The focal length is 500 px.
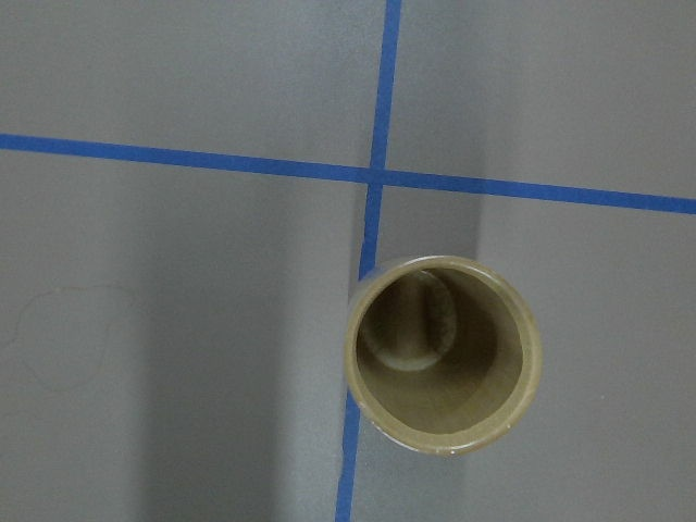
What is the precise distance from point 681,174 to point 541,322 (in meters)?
0.136

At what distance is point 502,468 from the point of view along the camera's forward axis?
0.336m

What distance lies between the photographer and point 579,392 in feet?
1.101

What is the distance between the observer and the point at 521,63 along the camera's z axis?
333mm

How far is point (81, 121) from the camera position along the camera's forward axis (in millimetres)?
334

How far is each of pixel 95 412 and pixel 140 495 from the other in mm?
63

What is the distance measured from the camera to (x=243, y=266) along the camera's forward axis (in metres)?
0.335

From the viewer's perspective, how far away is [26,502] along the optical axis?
336mm

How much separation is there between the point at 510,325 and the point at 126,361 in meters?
0.251

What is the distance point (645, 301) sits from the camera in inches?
13.18

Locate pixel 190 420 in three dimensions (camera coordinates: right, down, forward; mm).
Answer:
(-106, 108, 336)

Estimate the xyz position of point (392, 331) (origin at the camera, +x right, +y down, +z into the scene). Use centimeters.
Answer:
(2.8, 4.7, 32.6)

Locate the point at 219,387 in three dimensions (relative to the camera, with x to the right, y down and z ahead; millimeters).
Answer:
(-87, 86, 336)

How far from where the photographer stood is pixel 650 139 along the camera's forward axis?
0.333 m

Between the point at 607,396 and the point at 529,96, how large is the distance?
8.14 inches

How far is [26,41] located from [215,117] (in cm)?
13.7

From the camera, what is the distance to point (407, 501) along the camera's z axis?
33.7 cm

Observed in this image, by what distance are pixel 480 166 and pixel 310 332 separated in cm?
15.8
